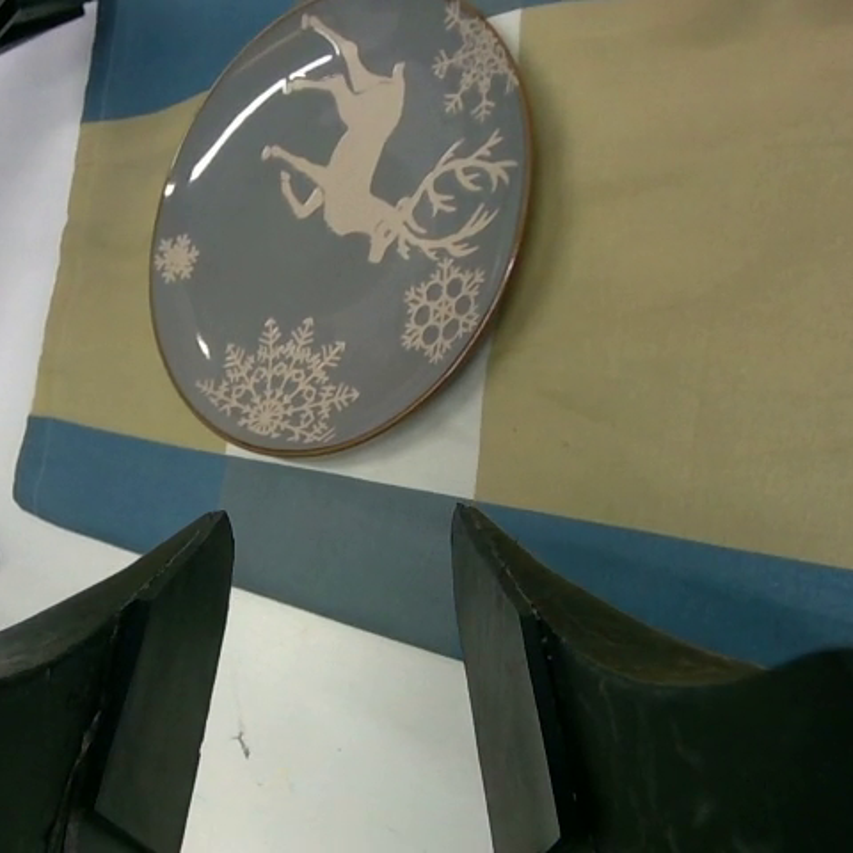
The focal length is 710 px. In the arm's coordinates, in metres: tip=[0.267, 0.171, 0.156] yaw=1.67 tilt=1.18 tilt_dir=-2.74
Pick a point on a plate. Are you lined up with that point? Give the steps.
Plate: pixel (345, 196)
Spot straight below the gripper: (561, 542)
Error right in the picture ≈ -0.084 m
Error up in the picture ≈ 0.157 m
Picture right, in the arm's axes = (cos(yaw), sin(yaw)) = (cos(1.67), sin(1.67)) = (-0.099, 0.995)
Picture up, in the arm's axes = (-sin(yaw), cos(yaw)) = (-0.995, -0.099)
Move = error right * picture right + error up * picture up = -0.084 * (-0.099, 0.995) + 0.157 * (-0.995, -0.099) = (-0.148, -0.099) m
New position = tip + move = (0.267, 0.171) + (-0.148, -0.099) = (0.119, 0.072) m
Distance to move = sqrt((-0.148)^2 + (-0.099)^2) = 0.178 m
Lined up (within 0.02 m)? 0.178 >= 0.02, so no
